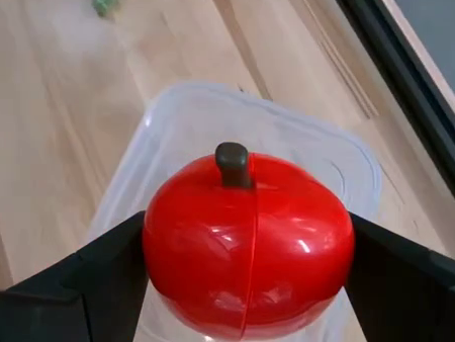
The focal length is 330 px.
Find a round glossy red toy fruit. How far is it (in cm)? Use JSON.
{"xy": [250, 237], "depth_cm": 7.6}
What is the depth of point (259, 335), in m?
0.08
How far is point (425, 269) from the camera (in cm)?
6.6
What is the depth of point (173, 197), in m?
0.09
